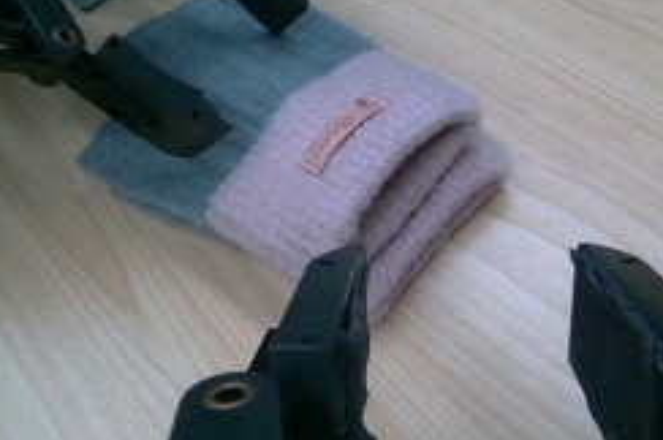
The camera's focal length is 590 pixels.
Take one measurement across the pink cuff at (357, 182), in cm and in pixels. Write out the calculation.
True size ≈ 7.5 cm
Edge pixels: (287, 271), (440, 80)
Size in pixels = √((440 - 287)² + (271 - 80)²) = 245 px
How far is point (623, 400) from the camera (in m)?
0.082
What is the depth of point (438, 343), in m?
0.183
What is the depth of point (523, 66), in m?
0.236
